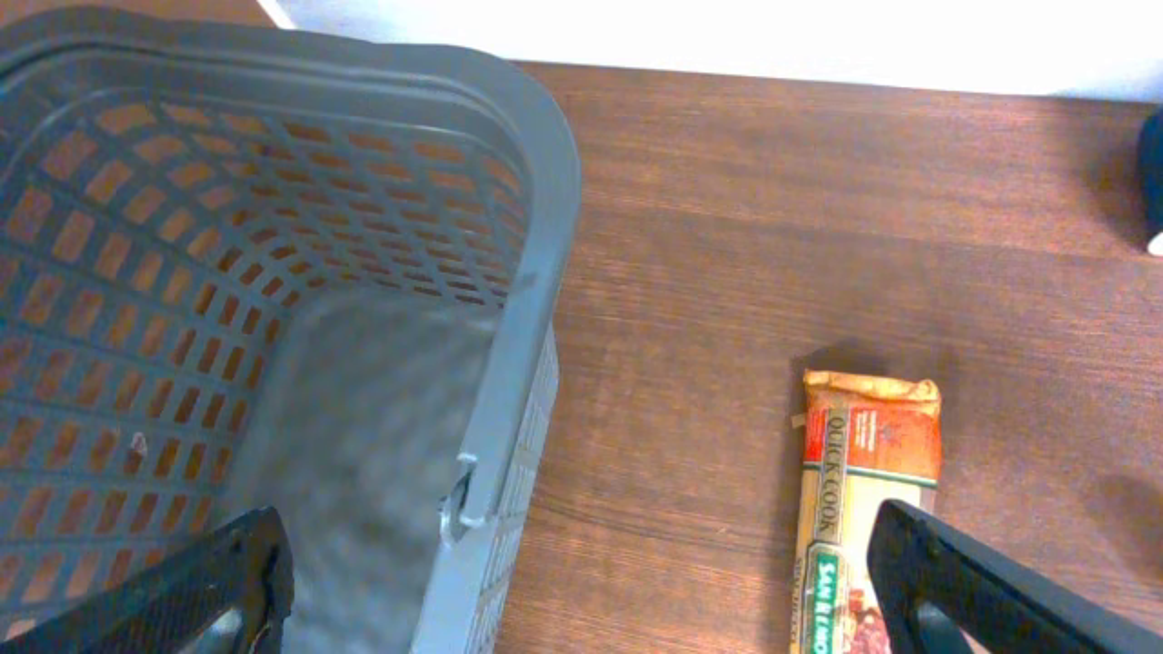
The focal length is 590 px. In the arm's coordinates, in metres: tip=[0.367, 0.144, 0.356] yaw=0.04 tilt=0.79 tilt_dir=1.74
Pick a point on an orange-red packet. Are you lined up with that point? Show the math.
Orange-red packet: at (874, 415)
Going straight down, the gripper lands at: (641, 532)
Error right in the picture ≈ 0.164 m
Error up in the picture ≈ 0.079 m
Picture right, in the arm's axes = (cos(yaw), sin(yaw)) = (cos(0.04), sin(0.04)) = (0.999, 0.040)
Picture up, in the arm's axes = (-sin(yaw), cos(yaw)) = (-0.040, 0.999)
Move = error right × picture right + error up × picture up = 0.164 × (0.999, 0.040) + 0.079 × (-0.040, 0.999) = (0.161, 0.085) m
Target = tip + move = (0.367, 0.144) + (0.161, 0.085) = (0.528, 0.229) m
Length of the move = √(0.161² + 0.085²) = 0.182 m
Lined up (within 0.02 m)? 0.182 ≥ 0.02, so no
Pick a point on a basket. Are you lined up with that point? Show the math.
Basket: at (288, 197)
Going straight down, the gripper lands at: (641, 532)
Error right in the picture ≈ -0.210 m
Error up in the picture ≈ 0.195 m
Picture right, in the arm's axes = (cos(yaw), sin(yaw)) = (cos(0.04), sin(0.04)) = (0.999, 0.040)
Picture up, in the arm's axes = (-sin(yaw), cos(yaw)) = (-0.040, 0.999)
Move = error right × picture right + error up × picture up = -0.210 × (0.999, 0.040) + 0.195 × (-0.040, 0.999) = (-0.218, 0.186) m
Target = tip + move = (0.367, 0.144) + (-0.218, 0.186) = (0.149, 0.330) m
Length of the move = √((-0.218)² + 0.186²) = 0.287 m
Lined up (within 0.02 m)? 0.287 ≥ 0.02, so no
